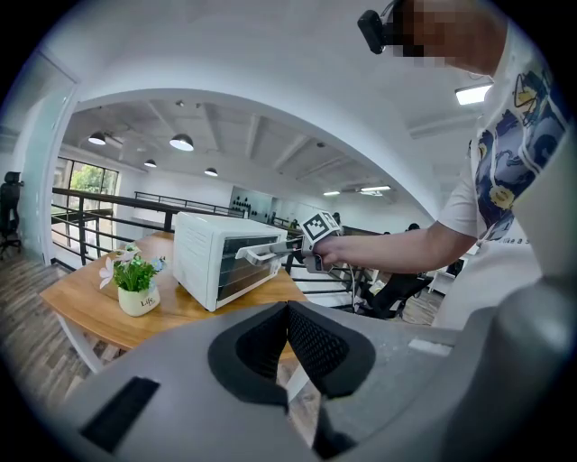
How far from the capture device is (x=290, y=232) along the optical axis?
4.828 feet

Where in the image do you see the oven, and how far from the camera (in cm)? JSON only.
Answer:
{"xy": [213, 256], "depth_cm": 32.8}

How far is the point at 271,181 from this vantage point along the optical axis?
5687mm

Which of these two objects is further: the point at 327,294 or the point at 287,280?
the point at 327,294

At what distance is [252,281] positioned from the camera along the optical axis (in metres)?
0.540

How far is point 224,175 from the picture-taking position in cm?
505.1

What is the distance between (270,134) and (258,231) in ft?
14.084

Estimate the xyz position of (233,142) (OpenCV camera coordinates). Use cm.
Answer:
(-201.2, -322.4, 423.2)

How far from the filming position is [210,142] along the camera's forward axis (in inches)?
159.15

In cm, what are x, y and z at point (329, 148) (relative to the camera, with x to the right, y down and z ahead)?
(118.2, -237.5, 348.5)

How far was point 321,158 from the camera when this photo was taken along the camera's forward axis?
410.3 centimetres

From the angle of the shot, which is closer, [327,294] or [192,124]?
[327,294]

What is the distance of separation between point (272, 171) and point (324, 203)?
265.9cm

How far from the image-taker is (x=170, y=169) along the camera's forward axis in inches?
161.30

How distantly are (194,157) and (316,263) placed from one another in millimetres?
6292

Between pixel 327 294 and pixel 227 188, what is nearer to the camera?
pixel 327 294

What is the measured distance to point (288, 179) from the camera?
5.854 meters

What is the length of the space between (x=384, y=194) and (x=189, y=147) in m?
6.020
